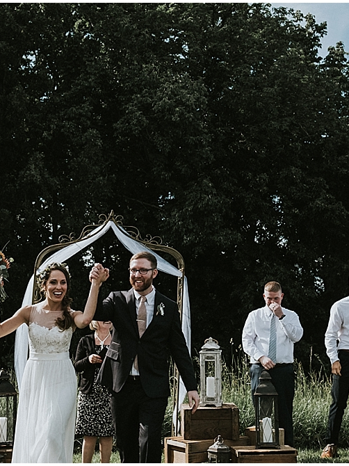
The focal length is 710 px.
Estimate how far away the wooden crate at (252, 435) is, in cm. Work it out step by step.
Edge pixels: (244, 435), (285, 435)
Real size ≈ 33.8 cm
Size in the image = 285 - 244 = 41 px
Distance = focal length × real size / size in the image = 710 × 33.8 / 41 = 585.3 cm
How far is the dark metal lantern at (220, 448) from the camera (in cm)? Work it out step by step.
Edge pixels: (219, 435), (219, 463)
Real size ≈ 21.8 cm
Size in the image = 463 - 435 = 28 px
Distance = focal length × real size / size in the image = 710 × 21.8 / 28 = 552.8 cm
